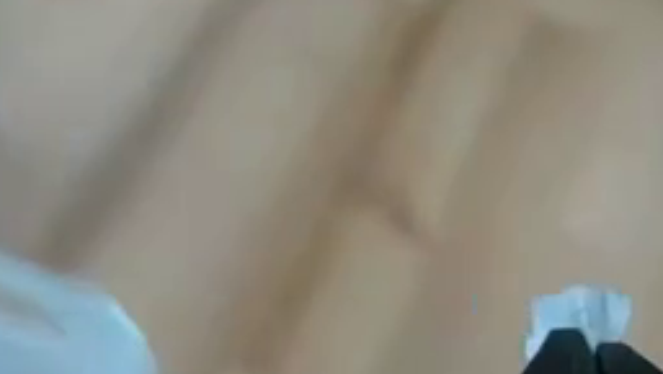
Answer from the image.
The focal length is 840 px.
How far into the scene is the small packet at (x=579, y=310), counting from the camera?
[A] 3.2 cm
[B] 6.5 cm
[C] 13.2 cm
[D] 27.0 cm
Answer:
[C] 13.2 cm
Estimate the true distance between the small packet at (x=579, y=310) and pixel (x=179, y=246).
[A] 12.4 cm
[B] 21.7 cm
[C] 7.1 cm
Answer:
[B] 21.7 cm
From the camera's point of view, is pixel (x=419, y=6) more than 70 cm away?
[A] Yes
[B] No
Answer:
[B] No
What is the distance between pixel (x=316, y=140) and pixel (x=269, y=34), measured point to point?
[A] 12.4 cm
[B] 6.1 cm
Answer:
[B] 6.1 cm
